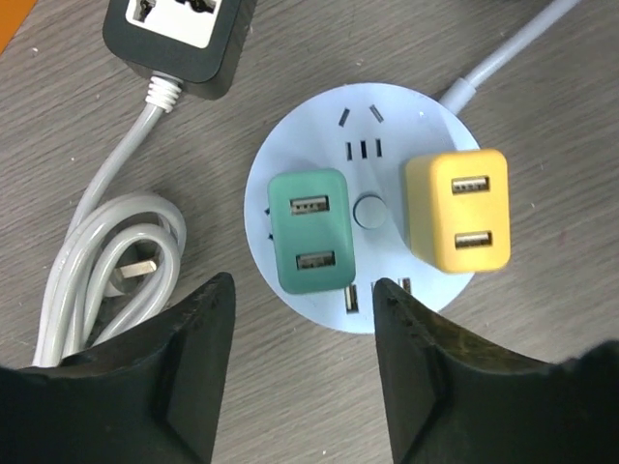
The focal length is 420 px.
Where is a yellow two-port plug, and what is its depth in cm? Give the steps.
Position in the image: (456, 181)
Edges: (455, 153), (461, 272)
Size in pixels = sqrt((461 - 455)^2 + (272 - 153)^2) = 119 px
Real size ≈ 3.8 cm
Depth = focal length * real size / size in pixels = 420 * 3.8 / 119 = 13.4 cm
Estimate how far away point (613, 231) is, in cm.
21.1
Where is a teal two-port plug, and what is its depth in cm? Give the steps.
Position in the image: (308, 193)
Edges: (306, 171), (317, 291)
Size in pixels = sqrt((317 - 306)^2 + (291 - 171)^2) = 121 px
Real size ≈ 3.9 cm
Depth = focal length * real size / size in pixels = 420 * 3.9 / 121 = 13.5 cm
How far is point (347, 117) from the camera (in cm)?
17.4
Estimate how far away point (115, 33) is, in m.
0.16
